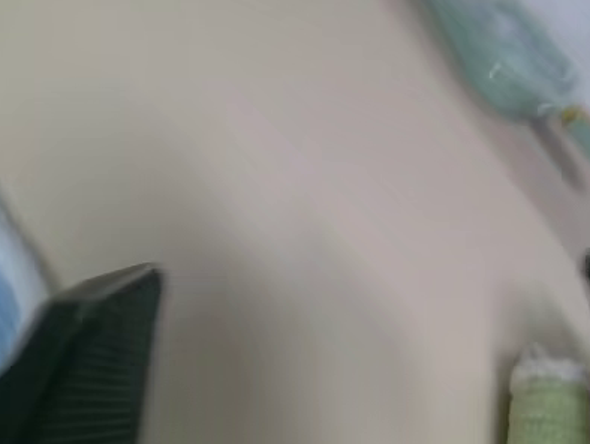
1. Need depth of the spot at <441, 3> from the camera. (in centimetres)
43.0
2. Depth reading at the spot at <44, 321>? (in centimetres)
7.0
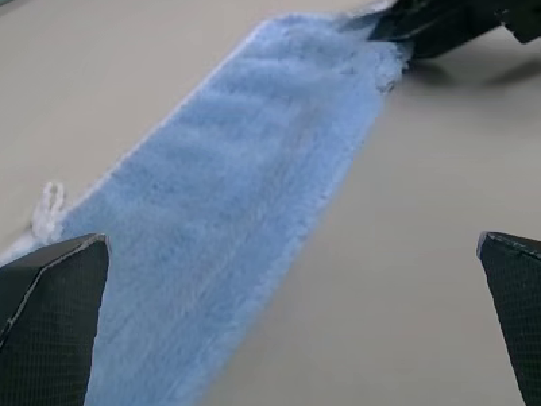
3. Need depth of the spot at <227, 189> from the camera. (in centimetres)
23.6
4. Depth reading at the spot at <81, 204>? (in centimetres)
24.7
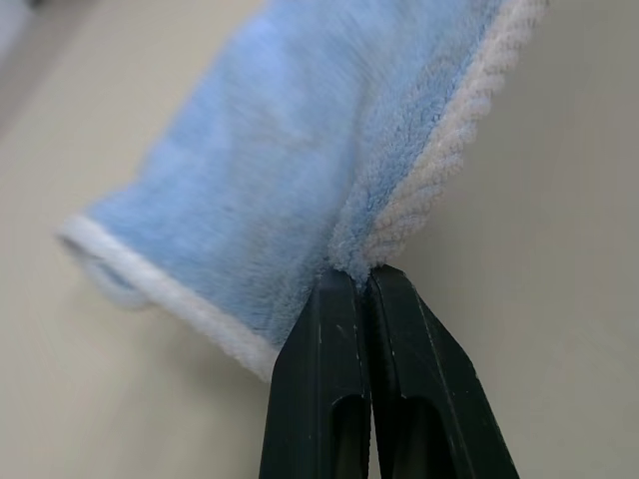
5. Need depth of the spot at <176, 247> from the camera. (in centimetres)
12.5
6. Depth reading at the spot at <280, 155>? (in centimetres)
13.6
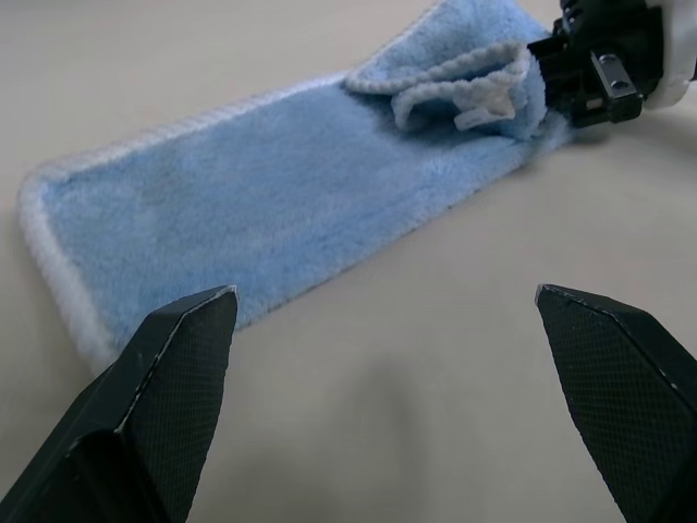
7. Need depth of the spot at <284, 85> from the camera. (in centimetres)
25.3
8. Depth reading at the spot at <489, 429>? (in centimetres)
12.4
